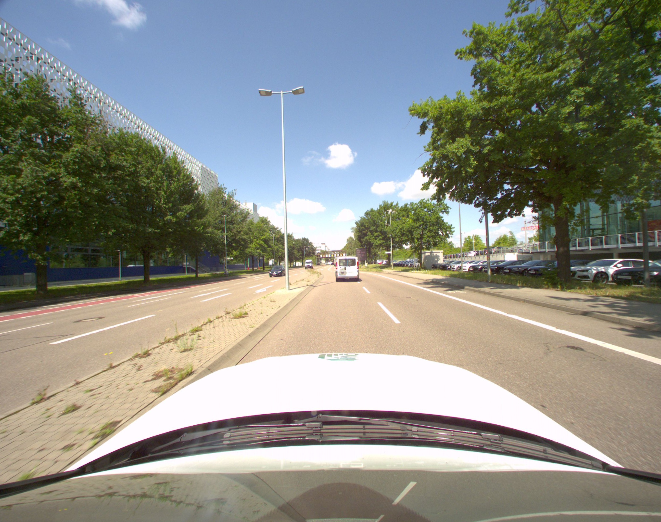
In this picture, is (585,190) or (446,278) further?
(446,278)

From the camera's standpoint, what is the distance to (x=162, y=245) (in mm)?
29411

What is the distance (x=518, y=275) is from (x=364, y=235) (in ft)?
112

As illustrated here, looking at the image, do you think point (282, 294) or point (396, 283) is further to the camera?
point (396, 283)

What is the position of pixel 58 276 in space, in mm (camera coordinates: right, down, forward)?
(-35761, 2214, 32015)

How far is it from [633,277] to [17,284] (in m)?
48.9

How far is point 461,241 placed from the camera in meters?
25.1

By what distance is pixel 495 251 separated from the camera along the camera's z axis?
46647 mm

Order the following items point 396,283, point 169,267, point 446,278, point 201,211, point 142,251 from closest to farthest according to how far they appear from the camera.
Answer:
point 396,283 < point 446,278 < point 142,251 < point 201,211 < point 169,267

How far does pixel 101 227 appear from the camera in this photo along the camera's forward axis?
2230cm

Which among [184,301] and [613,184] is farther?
[184,301]

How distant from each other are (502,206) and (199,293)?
20137 mm

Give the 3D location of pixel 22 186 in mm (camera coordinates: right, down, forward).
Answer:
(-19287, -4414, 15246)

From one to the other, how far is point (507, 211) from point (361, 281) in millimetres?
11071

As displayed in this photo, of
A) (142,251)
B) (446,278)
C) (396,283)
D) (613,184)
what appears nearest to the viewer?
(613,184)

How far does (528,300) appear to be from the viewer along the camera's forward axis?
29.1 ft

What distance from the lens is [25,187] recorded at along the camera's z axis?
15.2 m

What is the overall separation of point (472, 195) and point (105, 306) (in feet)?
65.5

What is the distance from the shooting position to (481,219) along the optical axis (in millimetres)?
16598

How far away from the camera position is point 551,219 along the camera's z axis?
485 inches

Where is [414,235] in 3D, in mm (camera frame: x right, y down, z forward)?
(9218, -2696, 28587)

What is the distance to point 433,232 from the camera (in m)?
27.5

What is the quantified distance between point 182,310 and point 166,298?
7291 mm
